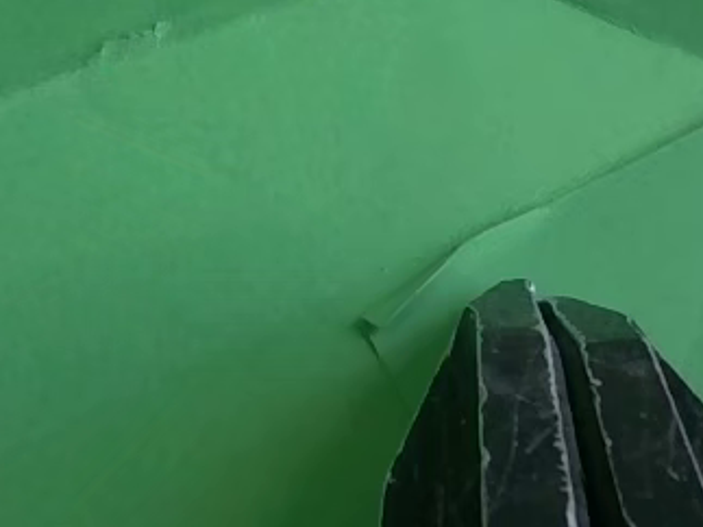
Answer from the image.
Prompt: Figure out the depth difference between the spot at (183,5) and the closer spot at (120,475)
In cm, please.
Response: 3.0 centimeters

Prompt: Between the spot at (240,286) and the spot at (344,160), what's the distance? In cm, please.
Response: 2.2 centimeters

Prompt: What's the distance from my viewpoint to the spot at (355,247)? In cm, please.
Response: 10.9 centimeters

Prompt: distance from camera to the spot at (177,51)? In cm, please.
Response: 12.2 centimeters

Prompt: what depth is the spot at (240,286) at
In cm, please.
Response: 10.6 centimeters

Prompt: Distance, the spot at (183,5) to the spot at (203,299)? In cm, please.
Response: 4.7 centimeters

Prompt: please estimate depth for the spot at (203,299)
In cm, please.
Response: 10.5 centimeters

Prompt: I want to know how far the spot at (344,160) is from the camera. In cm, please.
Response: 11.5 centimeters

